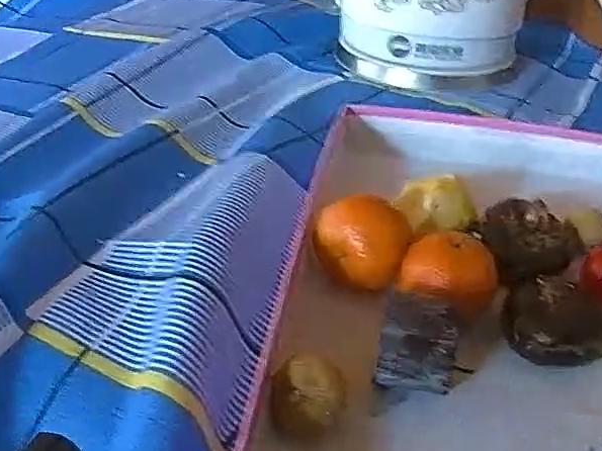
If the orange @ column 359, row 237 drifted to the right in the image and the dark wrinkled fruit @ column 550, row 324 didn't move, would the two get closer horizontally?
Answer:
yes
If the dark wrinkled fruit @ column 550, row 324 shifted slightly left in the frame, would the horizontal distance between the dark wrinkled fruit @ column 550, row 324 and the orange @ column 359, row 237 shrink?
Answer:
yes
